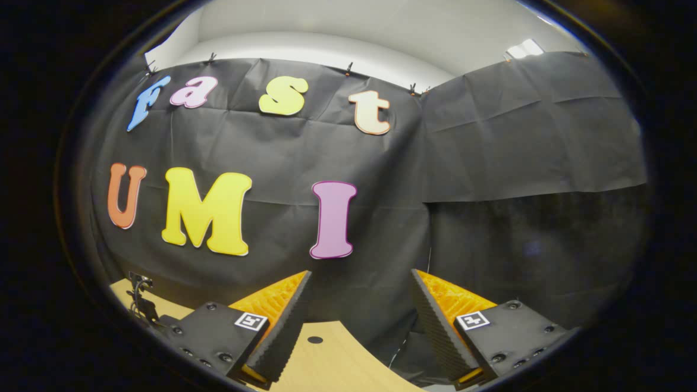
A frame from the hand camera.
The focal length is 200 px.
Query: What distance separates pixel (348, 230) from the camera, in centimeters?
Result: 78.3 centimeters
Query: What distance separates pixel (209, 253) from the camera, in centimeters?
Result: 56.9 centimeters
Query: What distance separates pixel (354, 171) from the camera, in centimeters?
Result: 82.1 centimeters
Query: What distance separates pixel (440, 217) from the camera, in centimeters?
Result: 86.1 centimeters
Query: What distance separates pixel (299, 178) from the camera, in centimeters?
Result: 75.2 centimeters
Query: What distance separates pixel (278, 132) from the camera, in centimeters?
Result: 75.6 centimeters
